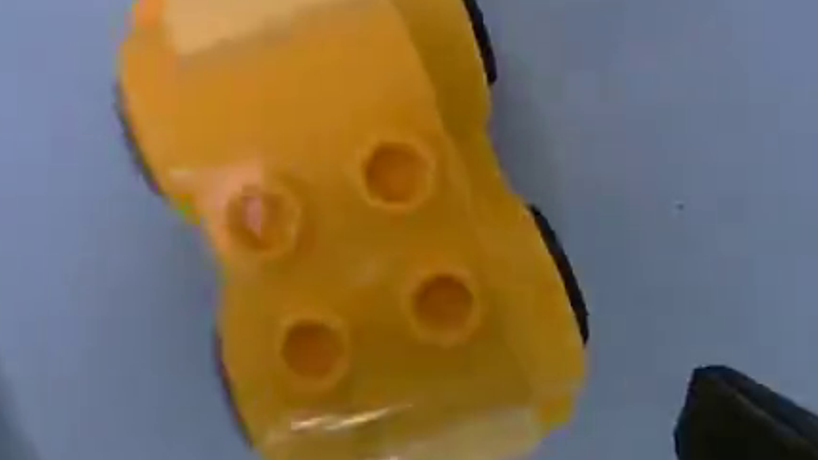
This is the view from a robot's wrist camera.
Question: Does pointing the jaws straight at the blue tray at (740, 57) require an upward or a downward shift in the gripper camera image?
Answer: up

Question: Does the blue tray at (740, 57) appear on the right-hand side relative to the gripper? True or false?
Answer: true

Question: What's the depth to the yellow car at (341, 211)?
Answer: 3.9 in

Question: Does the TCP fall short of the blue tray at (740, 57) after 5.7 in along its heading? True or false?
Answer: false

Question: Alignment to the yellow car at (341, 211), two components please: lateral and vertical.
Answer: 0.1 in to the right, 0.8 in up

